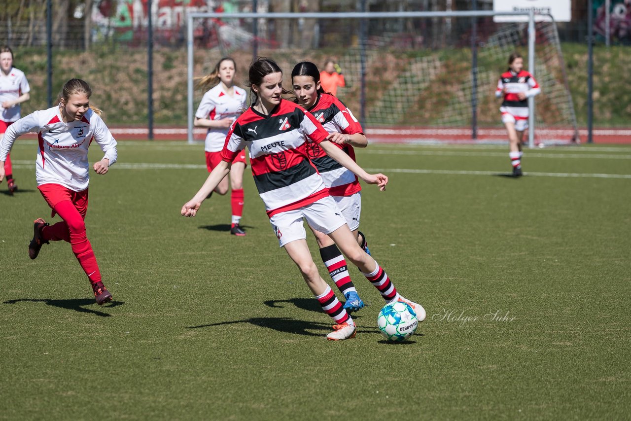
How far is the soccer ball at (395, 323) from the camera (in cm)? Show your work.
Edge pixels: (377, 321), (418, 321)
Physical span ≈ 25.9 cm
Apparent span = 418 - 377 = 41 px
Focal length ≈ 1650 px
Distance = focal length * physical span / apparent span = 1650 * 25.9 / 41 = 1042.3 cm
